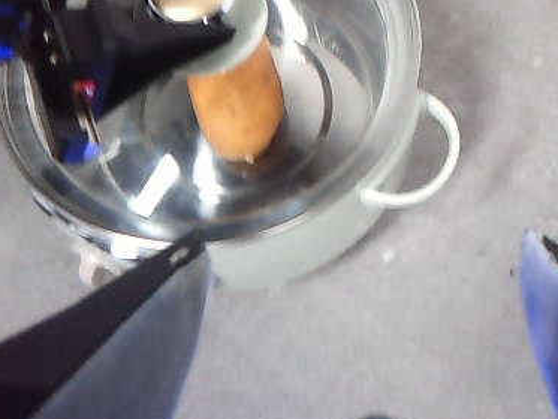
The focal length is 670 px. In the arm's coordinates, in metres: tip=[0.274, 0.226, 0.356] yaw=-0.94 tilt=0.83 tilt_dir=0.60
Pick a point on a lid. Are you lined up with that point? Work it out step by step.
Lid: pixel (343, 29)
Going straight down, the gripper lands at: (342, 388)
Offset right in the image ~ -0.006 m
Offset up in the image ~ 0.210 m
Image right, in the arm's axes = (cos(yaw), sin(yaw)) = (cos(-0.94), sin(-0.94)) = (0.590, -0.808)
Image up, in the arm's axes = (-sin(yaw), cos(yaw)) = (0.808, 0.590)
Move = offset right * image right + offset up * image up = -0.006 * (0.590, -0.808) + 0.210 * (0.808, 0.590) = (0.166, 0.129) m
Goal = tip + move = (0.274, 0.226) + (0.166, 0.129) = (0.440, 0.355) m
Length of the move = sqrt(0.166**2 + 0.129**2) = 0.210 m
Lined up (within 0.02 m)? 0.210 >= 0.02, so no
